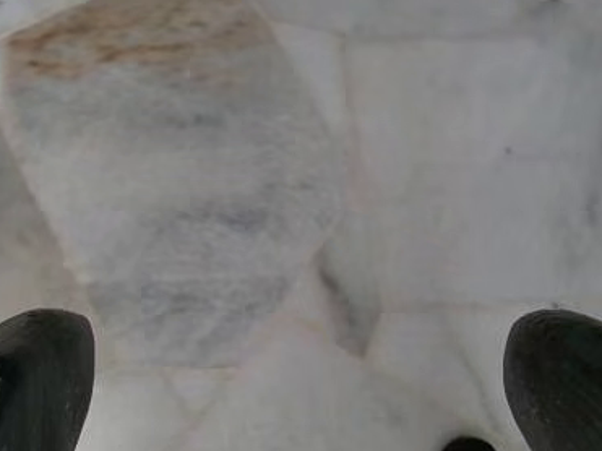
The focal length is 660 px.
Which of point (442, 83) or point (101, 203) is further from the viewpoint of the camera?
point (442, 83)

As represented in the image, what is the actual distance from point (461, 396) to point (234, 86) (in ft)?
1.356

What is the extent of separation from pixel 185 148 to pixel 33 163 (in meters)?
0.160

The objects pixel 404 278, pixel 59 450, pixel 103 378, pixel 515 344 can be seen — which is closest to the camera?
pixel 59 450

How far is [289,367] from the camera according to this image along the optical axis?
66.5 centimetres

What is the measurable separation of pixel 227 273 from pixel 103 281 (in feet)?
0.418

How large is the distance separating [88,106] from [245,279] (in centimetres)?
25.2

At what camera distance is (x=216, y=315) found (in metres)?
0.666

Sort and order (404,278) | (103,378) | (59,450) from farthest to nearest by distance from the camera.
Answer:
(404,278)
(103,378)
(59,450)

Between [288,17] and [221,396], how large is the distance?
0.433 m

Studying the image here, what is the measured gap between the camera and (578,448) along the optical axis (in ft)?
0.264

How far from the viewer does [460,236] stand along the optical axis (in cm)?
73.8

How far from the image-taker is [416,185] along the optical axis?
2.444ft

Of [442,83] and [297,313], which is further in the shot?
[442,83]

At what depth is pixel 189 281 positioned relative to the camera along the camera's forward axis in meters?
0.670

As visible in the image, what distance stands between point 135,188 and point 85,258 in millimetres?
90

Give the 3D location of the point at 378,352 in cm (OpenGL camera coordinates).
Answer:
(8.0, -13.4, -68.6)

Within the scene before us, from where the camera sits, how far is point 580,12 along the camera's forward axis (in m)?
0.884

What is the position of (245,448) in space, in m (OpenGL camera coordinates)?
(-0.055, -0.222, -0.637)

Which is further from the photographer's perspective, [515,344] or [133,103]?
[133,103]

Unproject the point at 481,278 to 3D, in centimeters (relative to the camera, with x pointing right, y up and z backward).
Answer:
(19.4, -5.9, -72.9)

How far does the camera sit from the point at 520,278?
738mm

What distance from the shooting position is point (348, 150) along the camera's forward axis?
2.433ft
